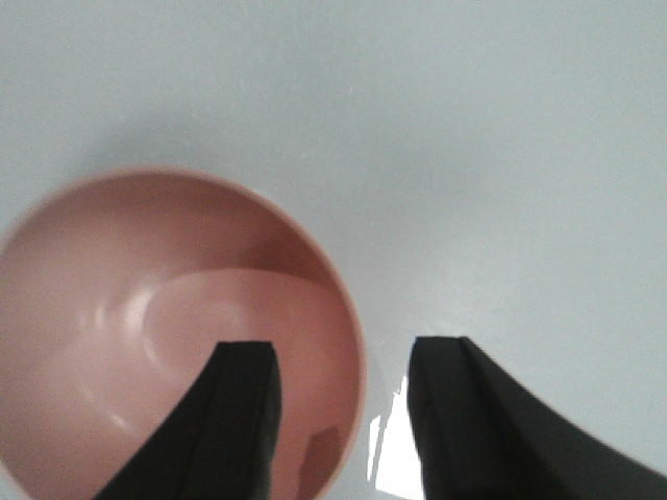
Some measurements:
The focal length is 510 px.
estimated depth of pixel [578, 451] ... 7.3 centimeters.
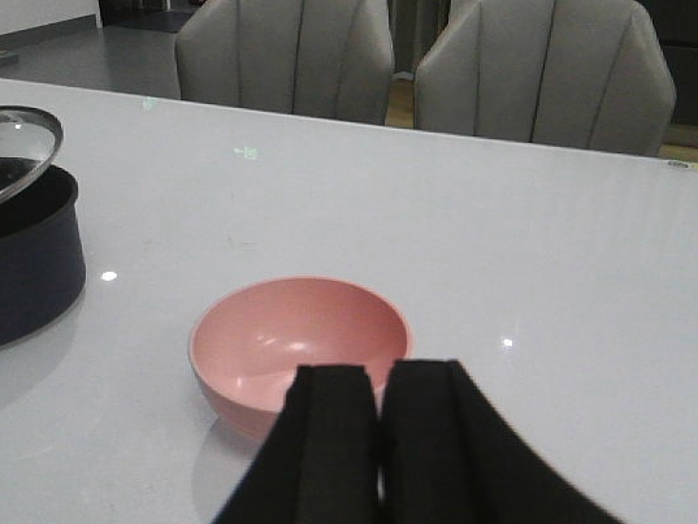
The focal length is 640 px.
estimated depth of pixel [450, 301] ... 53.4 centimeters.
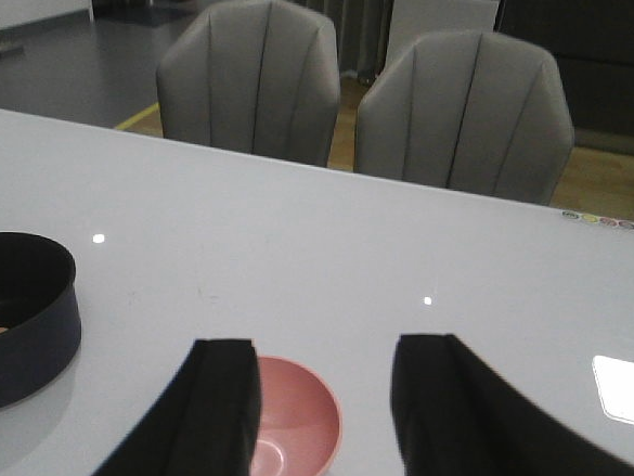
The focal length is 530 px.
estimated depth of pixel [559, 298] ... 66.9 centimeters.
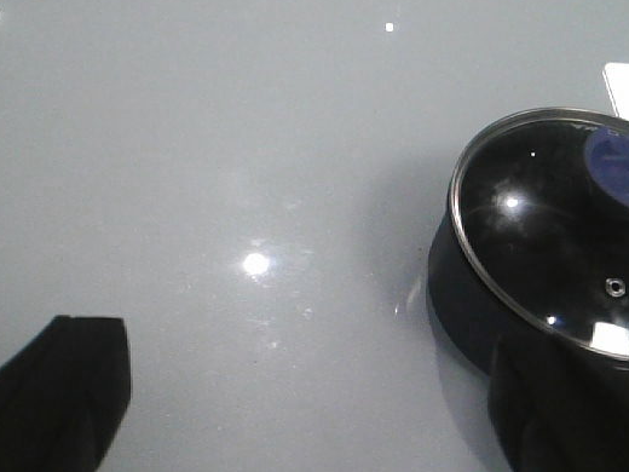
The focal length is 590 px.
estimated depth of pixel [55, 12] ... 54.5 centimeters.
